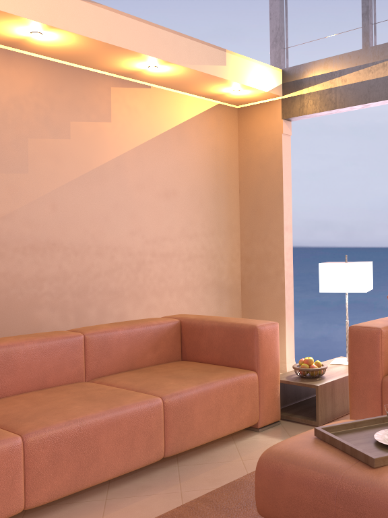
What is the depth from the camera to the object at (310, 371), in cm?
400.5
